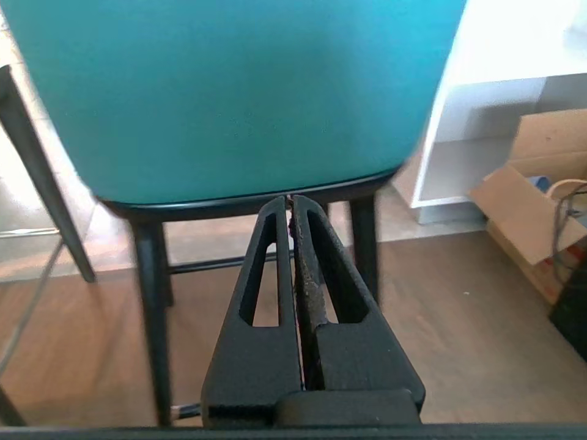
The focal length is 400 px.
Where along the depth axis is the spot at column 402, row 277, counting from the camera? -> 105.4 centimeters.
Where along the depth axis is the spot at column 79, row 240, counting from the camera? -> 93.7 centimeters.
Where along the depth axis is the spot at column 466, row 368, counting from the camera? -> 85.1 centimeters.
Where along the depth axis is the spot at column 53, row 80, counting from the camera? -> 25.3 centimeters.
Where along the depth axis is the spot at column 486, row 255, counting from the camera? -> 111.7 centimeters.
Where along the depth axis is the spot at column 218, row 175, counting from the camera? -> 33.5 centimeters.
